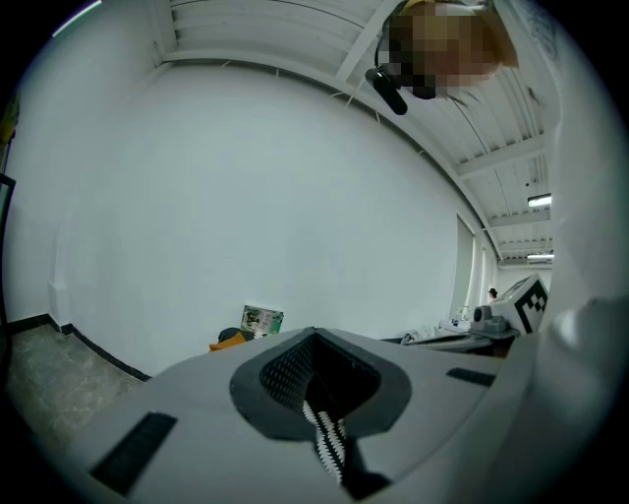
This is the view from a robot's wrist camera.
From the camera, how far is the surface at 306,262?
85.6 centimetres
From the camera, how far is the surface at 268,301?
77.4 centimetres
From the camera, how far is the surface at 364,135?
110.6 centimetres
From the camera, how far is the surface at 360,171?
104.1 centimetres
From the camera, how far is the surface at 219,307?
68.8 centimetres
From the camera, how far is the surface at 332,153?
97.5 centimetres
